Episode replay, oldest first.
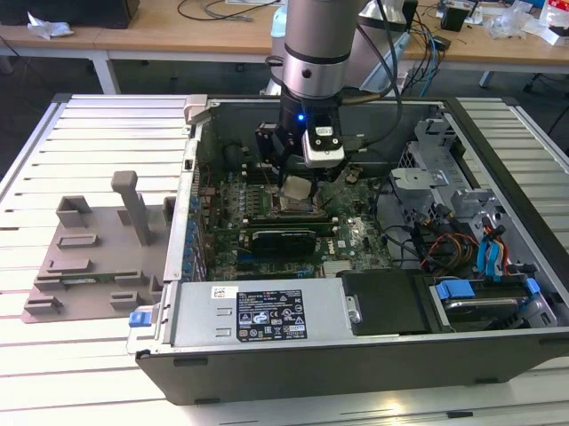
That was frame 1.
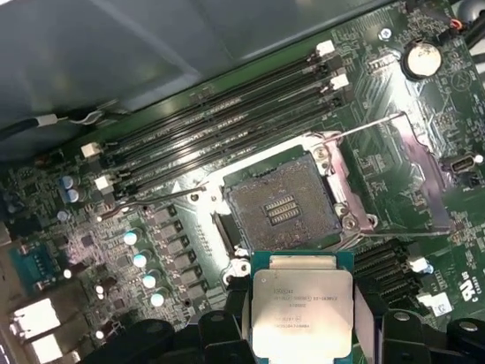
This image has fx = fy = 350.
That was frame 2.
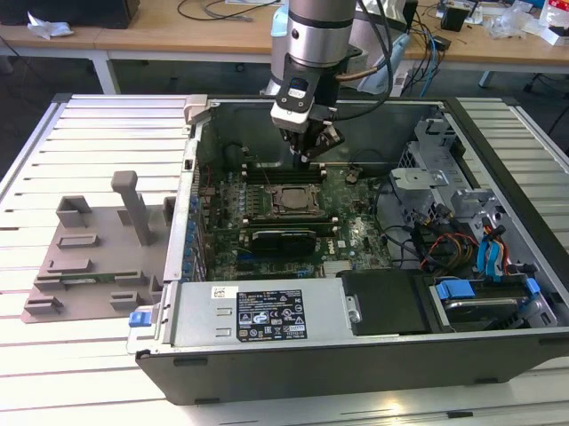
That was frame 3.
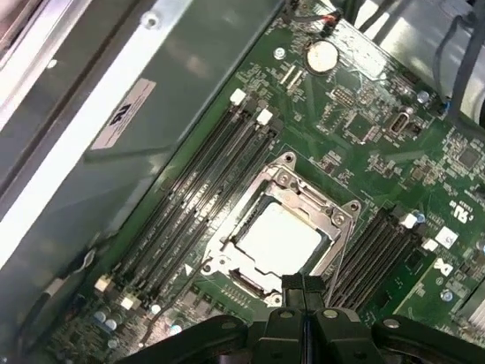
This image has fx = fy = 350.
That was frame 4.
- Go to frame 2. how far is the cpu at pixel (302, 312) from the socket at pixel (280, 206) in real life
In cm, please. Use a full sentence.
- The real-world distance between the socket at pixel (280, 206) and the cpu at pixel (302, 312) is approximately 8.0 centimetres.
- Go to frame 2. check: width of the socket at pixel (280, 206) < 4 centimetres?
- no
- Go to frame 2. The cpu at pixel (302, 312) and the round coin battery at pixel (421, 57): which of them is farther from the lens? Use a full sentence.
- Ranking the cpu at pixel (302, 312) and the round coin battery at pixel (421, 57) by depth, the farther comes out as the round coin battery.
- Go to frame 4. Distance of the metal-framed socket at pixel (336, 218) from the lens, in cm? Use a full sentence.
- The metal-framed socket at pixel (336, 218) sits 23.6 centimetres from the camera.
